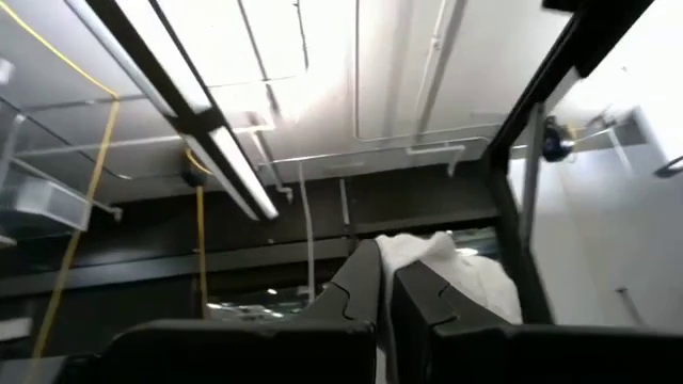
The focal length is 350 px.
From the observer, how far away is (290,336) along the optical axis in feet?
0.116

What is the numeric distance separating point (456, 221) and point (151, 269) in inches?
98.52

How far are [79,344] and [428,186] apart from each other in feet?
9.992

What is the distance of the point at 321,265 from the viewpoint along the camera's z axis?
8.828 feet

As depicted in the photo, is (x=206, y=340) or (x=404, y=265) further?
(x=404, y=265)

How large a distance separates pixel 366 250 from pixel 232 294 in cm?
283.3

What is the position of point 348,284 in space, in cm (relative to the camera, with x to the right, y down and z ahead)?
(0.1, 1.9, 7.4)

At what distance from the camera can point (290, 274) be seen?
2.698 meters

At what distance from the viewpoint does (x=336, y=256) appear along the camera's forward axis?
2704 millimetres

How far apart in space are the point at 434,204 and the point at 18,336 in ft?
11.414

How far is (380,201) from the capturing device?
112.30 inches

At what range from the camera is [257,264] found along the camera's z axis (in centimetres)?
271.8

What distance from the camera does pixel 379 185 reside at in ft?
9.515

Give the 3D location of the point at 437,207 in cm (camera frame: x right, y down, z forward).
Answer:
(75.1, 9.1, 280.5)

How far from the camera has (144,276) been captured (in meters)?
2.778

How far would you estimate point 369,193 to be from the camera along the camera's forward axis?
2.880 m

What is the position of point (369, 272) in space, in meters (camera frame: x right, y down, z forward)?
(0.006, 0.018, 0.080)

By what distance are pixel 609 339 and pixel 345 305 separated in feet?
0.133

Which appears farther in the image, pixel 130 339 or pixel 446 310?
pixel 446 310

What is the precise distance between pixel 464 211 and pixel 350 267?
9.416ft
